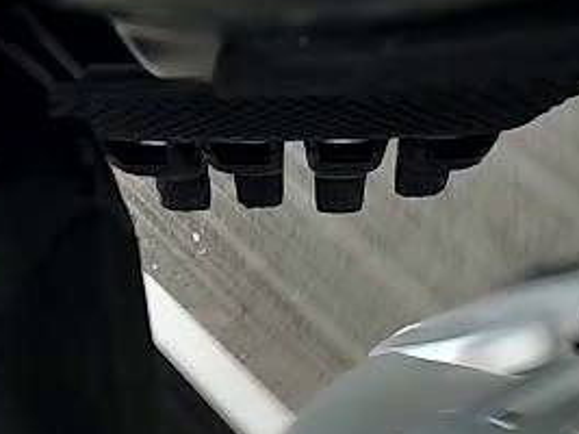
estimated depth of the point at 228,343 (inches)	27.4
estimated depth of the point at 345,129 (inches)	3.2
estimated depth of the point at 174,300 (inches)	28.7
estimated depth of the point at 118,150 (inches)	4.1
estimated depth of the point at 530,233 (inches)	23.1
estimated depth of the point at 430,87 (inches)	2.7
